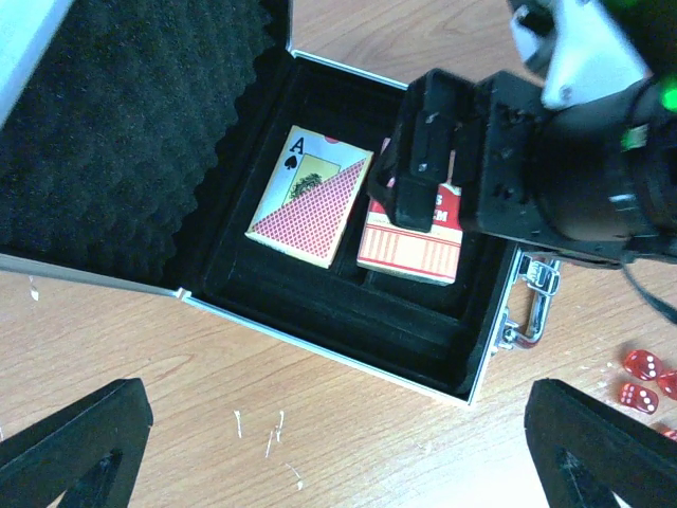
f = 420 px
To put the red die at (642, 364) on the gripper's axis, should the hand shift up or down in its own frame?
down
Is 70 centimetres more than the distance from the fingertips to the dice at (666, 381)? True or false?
true
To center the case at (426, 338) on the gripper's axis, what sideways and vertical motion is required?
right by 6.4 centimetres, down by 10.4 centimetres
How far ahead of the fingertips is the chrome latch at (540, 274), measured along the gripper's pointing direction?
18.5 centimetres
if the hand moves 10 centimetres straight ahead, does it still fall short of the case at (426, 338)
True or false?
true
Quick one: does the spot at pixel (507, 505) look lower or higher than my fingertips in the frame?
lower
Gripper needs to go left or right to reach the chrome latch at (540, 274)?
right
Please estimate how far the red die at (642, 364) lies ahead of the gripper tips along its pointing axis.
15.1 centimetres
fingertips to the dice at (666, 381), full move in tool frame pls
right by 22.5 centimetres, down by 12.4 centimetres, forward by 14.7 centimetres
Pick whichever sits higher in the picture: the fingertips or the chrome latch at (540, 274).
the chrome latch at (540, 274)
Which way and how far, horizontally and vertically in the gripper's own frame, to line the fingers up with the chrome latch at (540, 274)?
right by 14.2 centimetres, down by 6.1 centimetres
